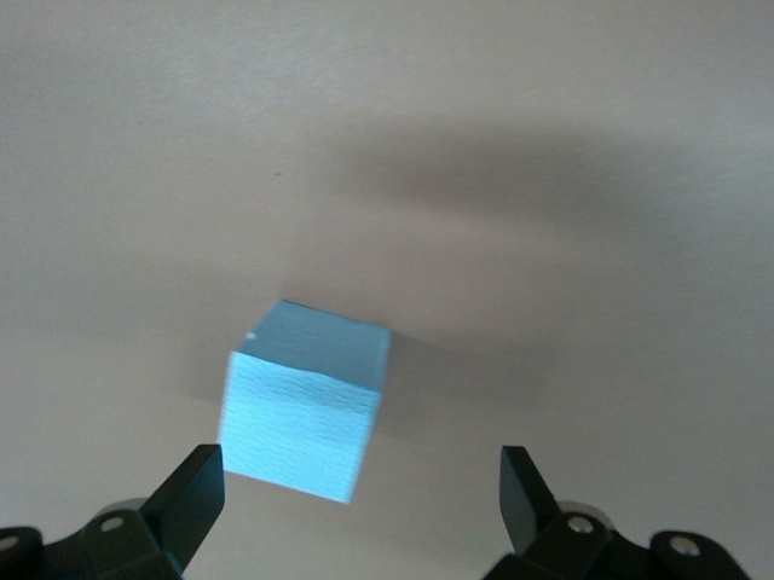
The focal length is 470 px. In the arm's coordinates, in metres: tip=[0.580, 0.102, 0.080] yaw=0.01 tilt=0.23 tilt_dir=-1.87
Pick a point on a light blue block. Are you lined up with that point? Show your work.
Light blue block: at (305, 401)
Where the gripper would land: (368, 435)
Error right in the image ≈ -0.024 m
Error up in the image ≈ 0.014 m
Image right, in the arm's axes = (cos(yaw), sin(yaw)) = (cos(0.01), sin(0.01)) = (1.000, 0.010)
Image up, in the arm's axes = (-sin(yaw), cos(yaw)) = (-0.010, 1.000)
Move = error right · image right + error up · image up = -0.024 · (1.000, 0.010) + 0.014 · (-0.010, 1.000) = (-0.024, 0.014) m
Goal = tip + move = (0.580, 0.102) + (-0.024, 0.014) = (0.556, 0.116) m
Length of the move = √((-0.024)² + 0.014²) = 0.028 m
Lined up (within 0.02 m)? 0.028 ≥ 0.02, so no
